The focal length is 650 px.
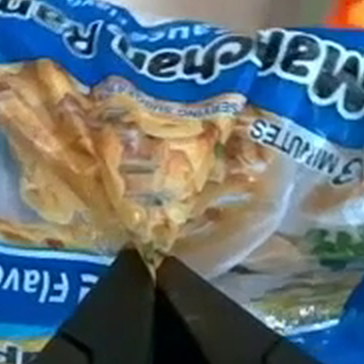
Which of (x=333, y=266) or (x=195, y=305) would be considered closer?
(x=195, y=305)

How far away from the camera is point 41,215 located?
119 mm

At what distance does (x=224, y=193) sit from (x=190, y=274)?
0.088 ft

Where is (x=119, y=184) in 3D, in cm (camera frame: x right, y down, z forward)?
(-1.1, 0.1, 11.4)

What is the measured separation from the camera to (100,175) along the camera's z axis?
115 millimetres

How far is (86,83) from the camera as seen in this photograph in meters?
0.121

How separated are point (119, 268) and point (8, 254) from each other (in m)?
0.033

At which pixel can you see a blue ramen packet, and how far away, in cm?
(131, 151), 11.6 cm

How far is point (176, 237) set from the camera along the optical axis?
0.117 meters

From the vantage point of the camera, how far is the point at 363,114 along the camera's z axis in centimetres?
12.5

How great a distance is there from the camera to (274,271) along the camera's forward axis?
0.128 meters

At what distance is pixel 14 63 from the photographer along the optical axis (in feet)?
0.396

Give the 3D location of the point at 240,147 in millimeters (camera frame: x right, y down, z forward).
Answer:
(10, -6, 121)

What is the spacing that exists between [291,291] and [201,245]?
0.88 inches

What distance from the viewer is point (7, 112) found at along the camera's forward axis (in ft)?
0.390

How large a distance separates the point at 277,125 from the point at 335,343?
46 millimetres
